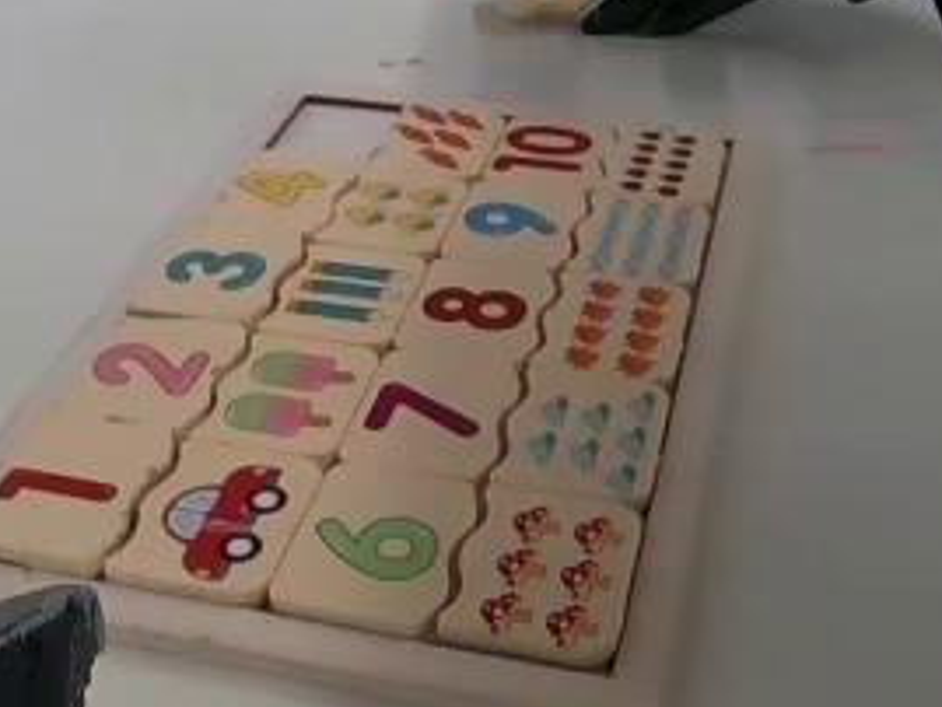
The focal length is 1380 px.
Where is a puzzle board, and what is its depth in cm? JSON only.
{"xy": [376, 439], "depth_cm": 25.0}
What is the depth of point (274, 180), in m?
0.327
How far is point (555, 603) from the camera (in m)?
0.218
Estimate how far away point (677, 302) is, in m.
0.284
